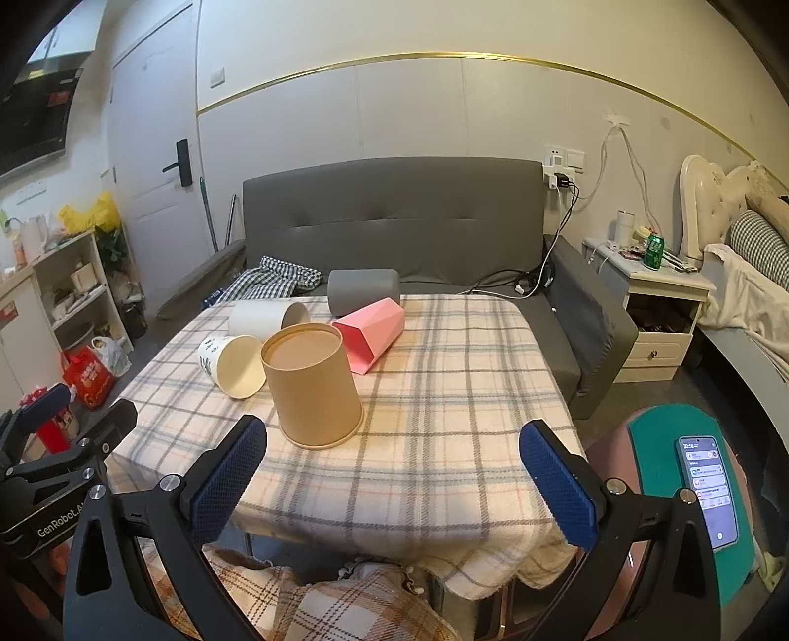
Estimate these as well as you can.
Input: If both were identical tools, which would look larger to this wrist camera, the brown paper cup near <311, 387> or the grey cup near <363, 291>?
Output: The brown paper cup.
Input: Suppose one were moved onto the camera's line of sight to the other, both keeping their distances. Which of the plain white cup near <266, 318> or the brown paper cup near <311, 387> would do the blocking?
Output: The brown paper cup.
